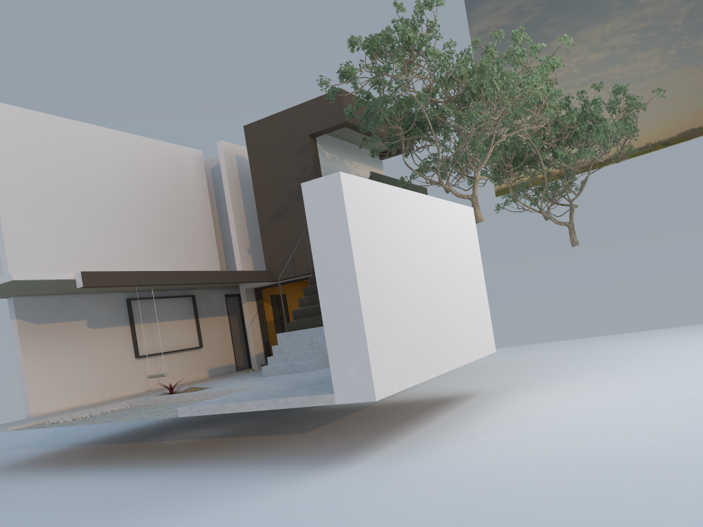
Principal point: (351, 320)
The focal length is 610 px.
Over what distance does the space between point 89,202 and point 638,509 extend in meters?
11.9

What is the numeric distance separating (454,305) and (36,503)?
18.8ft

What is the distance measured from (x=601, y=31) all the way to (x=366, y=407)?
57.5 ft

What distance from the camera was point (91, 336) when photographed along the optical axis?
39.8 ft

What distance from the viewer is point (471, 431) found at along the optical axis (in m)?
7.01

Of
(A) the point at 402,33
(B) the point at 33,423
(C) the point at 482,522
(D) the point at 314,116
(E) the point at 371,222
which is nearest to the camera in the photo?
(C) the point at 482,522

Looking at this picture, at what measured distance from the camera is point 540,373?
36.6 ft

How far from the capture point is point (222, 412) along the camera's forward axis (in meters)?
7.18

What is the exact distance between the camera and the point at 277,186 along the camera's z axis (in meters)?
14.0

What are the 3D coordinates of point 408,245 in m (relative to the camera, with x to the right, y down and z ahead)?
(0.69, -0.92, 7.35)

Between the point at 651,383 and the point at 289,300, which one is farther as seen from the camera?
the point at 289,300

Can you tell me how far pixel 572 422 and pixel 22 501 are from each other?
6363 millimetres

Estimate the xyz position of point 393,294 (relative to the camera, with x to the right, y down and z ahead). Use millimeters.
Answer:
(475, -293, 6821)

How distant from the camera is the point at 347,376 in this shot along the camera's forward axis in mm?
6278

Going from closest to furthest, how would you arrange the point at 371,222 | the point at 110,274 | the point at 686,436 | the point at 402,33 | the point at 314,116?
the point at 686,436 < the point at 371,222 < the point at 402,33 < the point at 110,274 < the point at 314,116

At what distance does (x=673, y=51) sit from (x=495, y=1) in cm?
719

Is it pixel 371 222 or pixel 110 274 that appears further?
pixel 110 274

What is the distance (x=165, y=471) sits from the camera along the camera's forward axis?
753 centimetres

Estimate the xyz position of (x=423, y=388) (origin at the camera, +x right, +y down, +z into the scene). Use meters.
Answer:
(1.39, 1.31, 11.78)

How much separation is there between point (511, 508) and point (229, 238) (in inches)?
524

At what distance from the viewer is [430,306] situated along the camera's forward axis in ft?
25.2

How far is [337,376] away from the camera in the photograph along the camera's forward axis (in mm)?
6339

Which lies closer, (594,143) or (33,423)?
(33,423)
